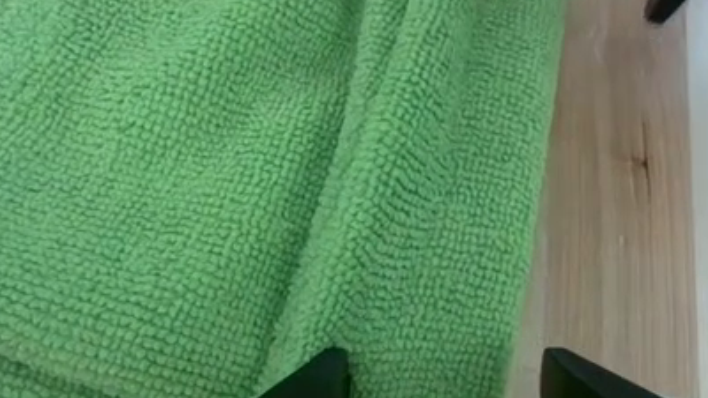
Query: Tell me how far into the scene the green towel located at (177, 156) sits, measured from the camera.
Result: 12.7 centimeters.
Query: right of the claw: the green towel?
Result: No.
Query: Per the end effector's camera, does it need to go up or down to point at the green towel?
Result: Up.
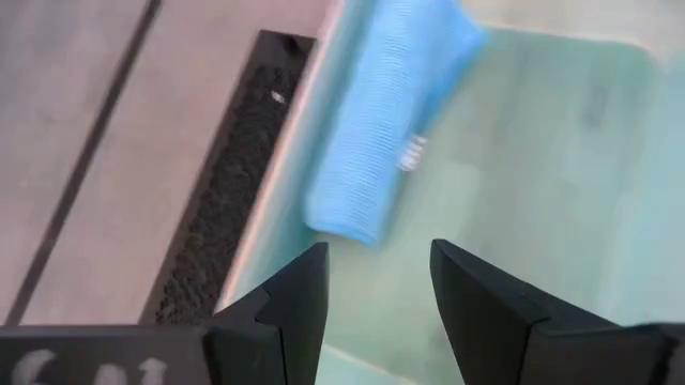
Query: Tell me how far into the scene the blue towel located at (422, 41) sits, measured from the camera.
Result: 19.9 centimeters.
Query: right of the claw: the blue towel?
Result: Yes.
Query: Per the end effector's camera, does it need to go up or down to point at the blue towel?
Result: Up.
